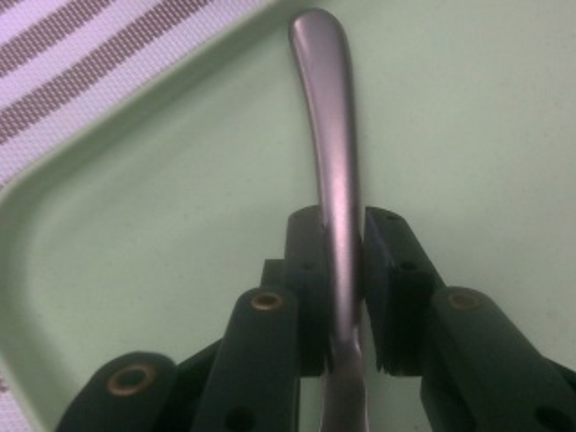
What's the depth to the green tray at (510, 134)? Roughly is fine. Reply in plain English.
It's 124 millimetres away.
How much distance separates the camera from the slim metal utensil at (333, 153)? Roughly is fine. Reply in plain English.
It's 100 millimetres away.
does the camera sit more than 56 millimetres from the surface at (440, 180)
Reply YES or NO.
YES
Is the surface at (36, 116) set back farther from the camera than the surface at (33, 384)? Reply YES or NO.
YES
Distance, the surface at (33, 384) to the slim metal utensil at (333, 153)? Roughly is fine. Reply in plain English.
104 millimetres
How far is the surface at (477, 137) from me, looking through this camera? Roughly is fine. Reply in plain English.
It's about 124 millimetres away.
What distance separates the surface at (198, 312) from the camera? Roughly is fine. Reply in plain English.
120 millimetres or so.
